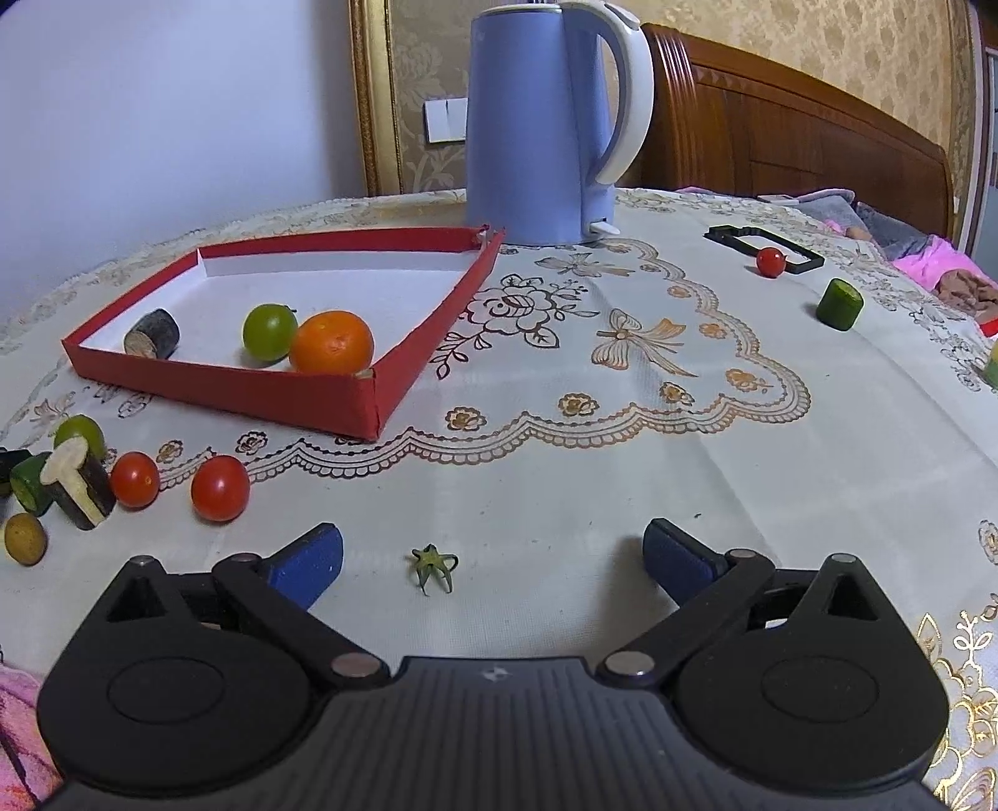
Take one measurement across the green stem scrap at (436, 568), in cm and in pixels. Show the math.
Actual size ≈ 1.4 cm
Endpoints: (415, 571), (456, 567)
Size in pixels = sqrt((456 - 415)^2 + (571 - 567)^2) = 41 px
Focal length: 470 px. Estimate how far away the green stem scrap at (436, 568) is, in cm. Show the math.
Depth = focal length * actual size / size in pixels = 470 * 1.4 / 41 = 16.0 cm
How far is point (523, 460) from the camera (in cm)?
18.9
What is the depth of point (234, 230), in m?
0.560
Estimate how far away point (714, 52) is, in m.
0.772
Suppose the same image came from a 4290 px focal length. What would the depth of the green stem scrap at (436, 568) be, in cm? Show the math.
Depth = focal length * actual size / size in pixels = 4290 * 1.4 / 41 = 146.5 cm
